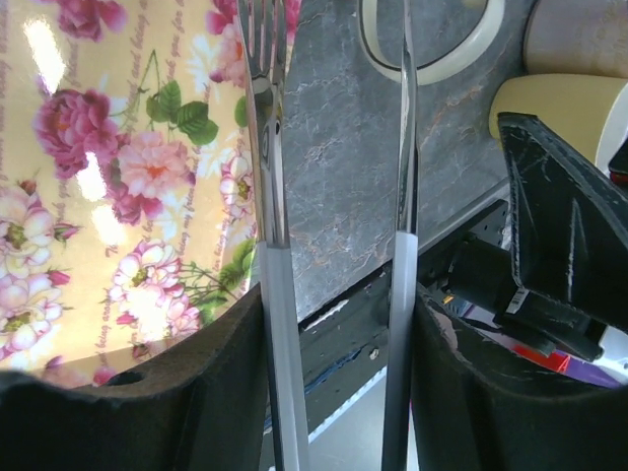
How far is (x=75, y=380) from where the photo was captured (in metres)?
0.21

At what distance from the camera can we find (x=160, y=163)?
8.02 inches

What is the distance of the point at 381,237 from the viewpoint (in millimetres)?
353

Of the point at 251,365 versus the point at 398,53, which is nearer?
the point at 251,365

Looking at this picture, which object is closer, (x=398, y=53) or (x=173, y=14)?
(x=173, y=14)

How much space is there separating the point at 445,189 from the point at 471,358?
1.088ft

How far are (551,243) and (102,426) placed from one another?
17.5 cm

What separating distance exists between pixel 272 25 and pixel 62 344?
170mm

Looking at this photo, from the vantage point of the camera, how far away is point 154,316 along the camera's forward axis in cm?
23.2

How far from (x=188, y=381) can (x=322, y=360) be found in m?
0.29

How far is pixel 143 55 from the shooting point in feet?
0.60

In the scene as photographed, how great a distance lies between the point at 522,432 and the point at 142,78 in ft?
0.61

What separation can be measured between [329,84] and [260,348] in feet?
0.61

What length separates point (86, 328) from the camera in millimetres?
209

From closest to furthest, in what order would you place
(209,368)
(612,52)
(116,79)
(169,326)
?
(209,368) < (116,79) < (169,326) < (612,52)

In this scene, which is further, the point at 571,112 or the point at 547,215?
the point at 571,112

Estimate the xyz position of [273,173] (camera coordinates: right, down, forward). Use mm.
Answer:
(-10, -16, 115)

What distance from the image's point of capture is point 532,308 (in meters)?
0.35

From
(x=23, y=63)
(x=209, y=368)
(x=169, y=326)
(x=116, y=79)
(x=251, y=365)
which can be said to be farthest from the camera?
(x=169, y=326)

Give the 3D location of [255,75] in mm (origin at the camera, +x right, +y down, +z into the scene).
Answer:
(-15, -42, 117)

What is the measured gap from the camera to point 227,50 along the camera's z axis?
0.21 meters

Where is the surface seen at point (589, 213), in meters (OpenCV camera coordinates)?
(0.096, -0.008, 0.146)

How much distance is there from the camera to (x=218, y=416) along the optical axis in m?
0.08
